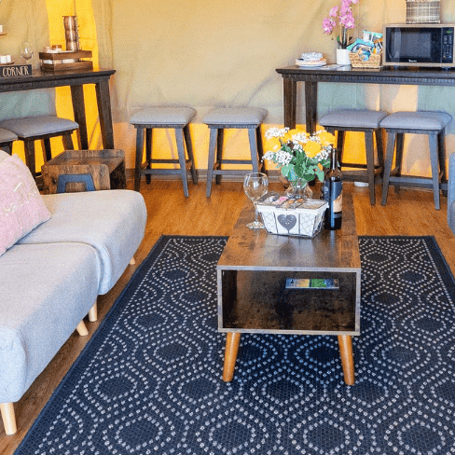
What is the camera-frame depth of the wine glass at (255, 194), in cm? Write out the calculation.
Edges: (255, 172), (255, 229)
True span parallel to the image plane ≈ 25.1 cm
Span in the image = 229 − 172 = 57 px
Focal length ≈ 640 px
Depth = focal length × true span ÷ span in the image = 640 × 25.1 ÷ 57 = 281.8 cm
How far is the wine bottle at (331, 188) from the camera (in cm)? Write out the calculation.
Edges: (332, 148), (332, 229)
True span parallel to the image plane ≈ 35.2 cm
Span in the image = 229 − 148 = 81 px
Depth = focal length × true span ÷ span in the image = 640 × 35.2 ÷ 81 = 278.1 cm
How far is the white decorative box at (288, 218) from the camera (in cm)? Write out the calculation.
Edges: (256, 211), (324, 218)
True span parallel to the image plane ≈ 28.3 cm
Span in the image = √((324 − 256)² + (218 − 211)²) = 68 px
Depth = focal length × true span ÷ span in the image = 640 × 28.3 ÷ 68 = 266.4 cm
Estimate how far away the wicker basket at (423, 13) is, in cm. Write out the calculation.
Edges: (405, 11), (441, 11)
True span parallel to the image plane ≈ 25.5 cm
Span in the image = 441 − 405 = 36 px
Depth = focal length × true span ÷ span in the image = 640 × 25.5 ÷ 36 = 453.3 cm
